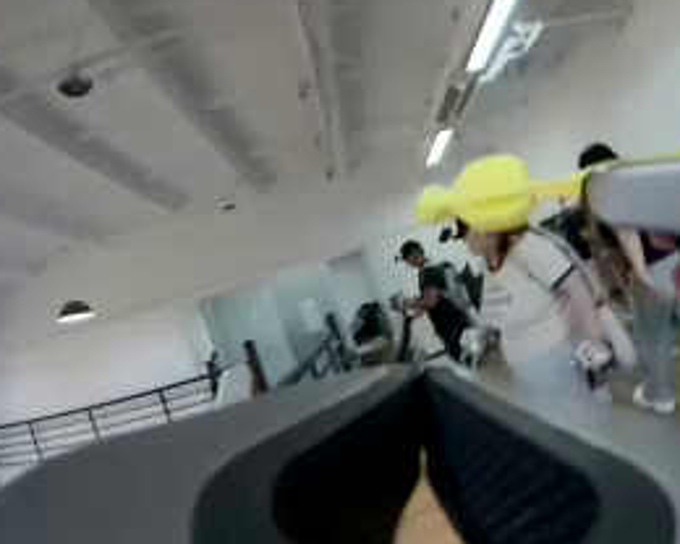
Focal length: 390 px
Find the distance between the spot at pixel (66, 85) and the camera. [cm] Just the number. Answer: 268.1
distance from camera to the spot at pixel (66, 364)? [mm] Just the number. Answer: 6370
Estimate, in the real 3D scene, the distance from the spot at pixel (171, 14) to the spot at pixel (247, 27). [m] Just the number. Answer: 0.615
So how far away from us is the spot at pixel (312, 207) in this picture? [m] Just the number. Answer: 6.337
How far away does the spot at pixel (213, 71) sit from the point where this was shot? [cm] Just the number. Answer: 319.1
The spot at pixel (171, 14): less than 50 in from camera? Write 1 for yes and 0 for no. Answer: 0
